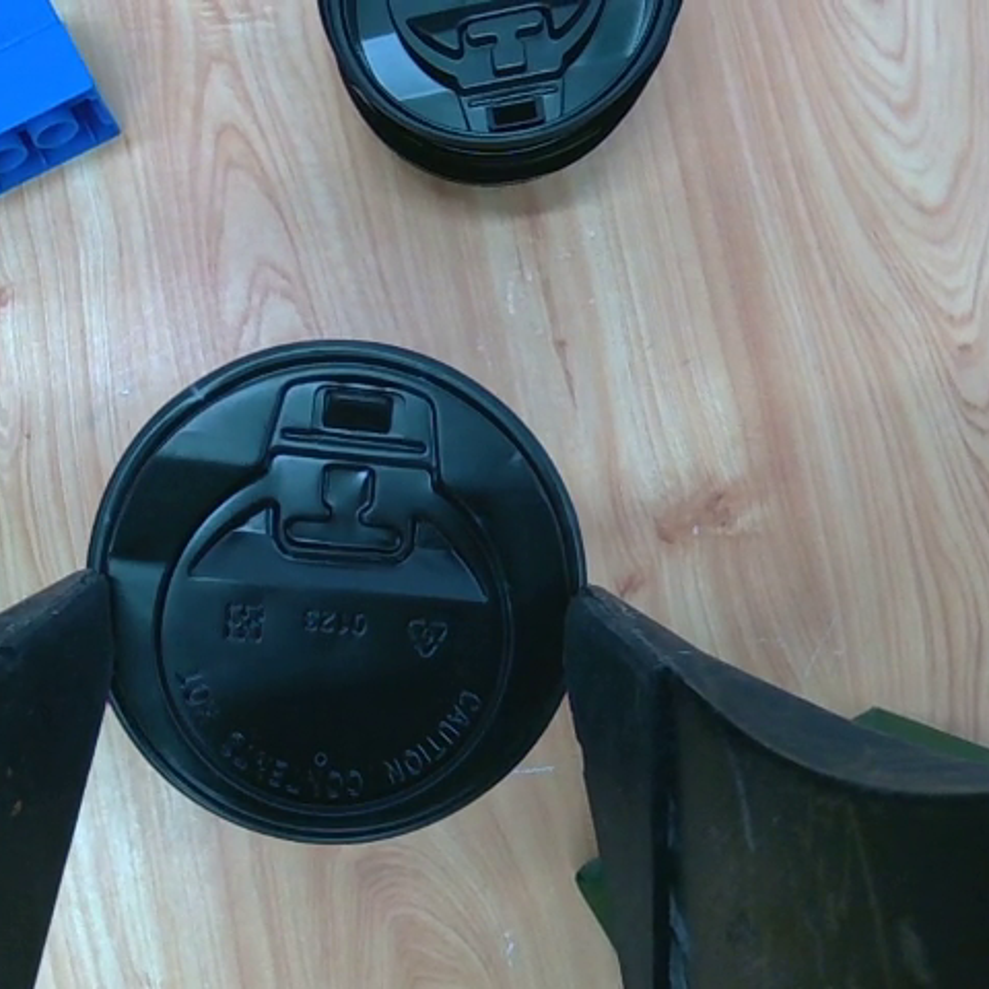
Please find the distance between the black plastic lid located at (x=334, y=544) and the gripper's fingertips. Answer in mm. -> 16
